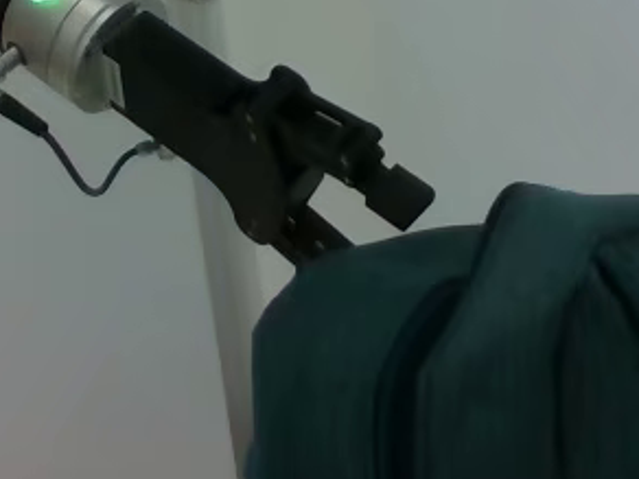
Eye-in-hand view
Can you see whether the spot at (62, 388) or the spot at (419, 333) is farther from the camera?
spot at (62, 388)
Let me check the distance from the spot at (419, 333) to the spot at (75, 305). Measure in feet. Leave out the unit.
3.2
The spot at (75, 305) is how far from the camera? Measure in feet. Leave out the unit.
4.3
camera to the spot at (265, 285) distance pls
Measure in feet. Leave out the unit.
4.2
